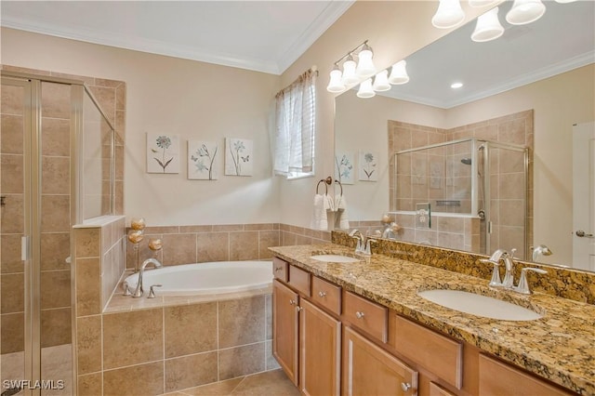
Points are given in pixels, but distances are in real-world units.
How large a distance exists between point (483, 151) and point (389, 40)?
3.24 feet

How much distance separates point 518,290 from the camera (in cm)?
108

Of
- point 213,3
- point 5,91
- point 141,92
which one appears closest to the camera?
point 5,91

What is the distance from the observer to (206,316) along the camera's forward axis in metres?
2.10

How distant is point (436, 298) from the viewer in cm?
119

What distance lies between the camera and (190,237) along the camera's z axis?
3.08 m

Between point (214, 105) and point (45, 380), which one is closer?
point (45, 380)

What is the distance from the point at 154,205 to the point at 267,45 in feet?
6.35

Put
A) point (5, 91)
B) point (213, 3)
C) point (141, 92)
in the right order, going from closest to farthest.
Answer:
point (5, 91) < point (213, 3) < point (141, 92)

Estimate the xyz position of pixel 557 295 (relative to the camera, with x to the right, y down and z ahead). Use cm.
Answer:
(91, 34, 105)

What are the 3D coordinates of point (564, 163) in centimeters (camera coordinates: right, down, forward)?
(97, -13, 108)

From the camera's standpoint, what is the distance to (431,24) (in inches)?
63.1

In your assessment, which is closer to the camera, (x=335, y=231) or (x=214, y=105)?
(x=335, y=231)

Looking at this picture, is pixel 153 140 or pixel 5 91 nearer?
pixel 5 91

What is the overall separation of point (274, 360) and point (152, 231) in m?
1.67

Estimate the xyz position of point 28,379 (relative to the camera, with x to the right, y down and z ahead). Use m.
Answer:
(-1.58, 1.07, 1.77)

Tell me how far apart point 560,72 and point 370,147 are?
1073mm

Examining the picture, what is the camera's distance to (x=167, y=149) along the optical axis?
297cm

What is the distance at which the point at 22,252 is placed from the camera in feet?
5.69

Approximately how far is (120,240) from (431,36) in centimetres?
274

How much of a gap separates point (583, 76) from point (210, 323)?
231cm

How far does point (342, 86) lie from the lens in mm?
2223

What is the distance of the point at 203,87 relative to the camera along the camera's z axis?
3.13 metres
